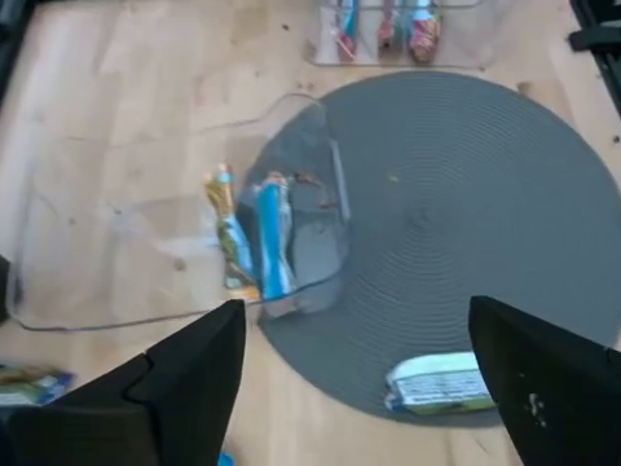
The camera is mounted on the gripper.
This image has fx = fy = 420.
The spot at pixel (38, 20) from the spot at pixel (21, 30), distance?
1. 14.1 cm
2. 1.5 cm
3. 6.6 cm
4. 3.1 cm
4.
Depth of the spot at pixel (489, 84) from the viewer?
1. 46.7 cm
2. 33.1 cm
1.
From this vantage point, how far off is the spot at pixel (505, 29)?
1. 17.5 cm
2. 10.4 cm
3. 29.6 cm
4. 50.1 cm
4.
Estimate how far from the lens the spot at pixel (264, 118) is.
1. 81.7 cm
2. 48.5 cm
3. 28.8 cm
2.
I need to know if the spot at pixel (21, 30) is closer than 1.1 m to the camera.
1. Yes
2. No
1.
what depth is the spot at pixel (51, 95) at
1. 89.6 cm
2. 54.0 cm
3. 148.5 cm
2.
